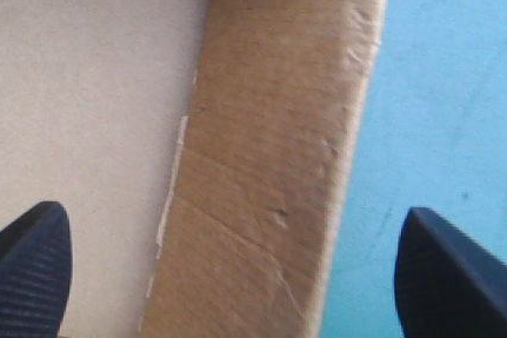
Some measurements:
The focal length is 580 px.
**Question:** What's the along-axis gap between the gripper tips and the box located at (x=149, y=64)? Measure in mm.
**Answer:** 160 mm

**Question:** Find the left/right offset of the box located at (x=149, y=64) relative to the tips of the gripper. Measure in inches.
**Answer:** Left 1.5 in

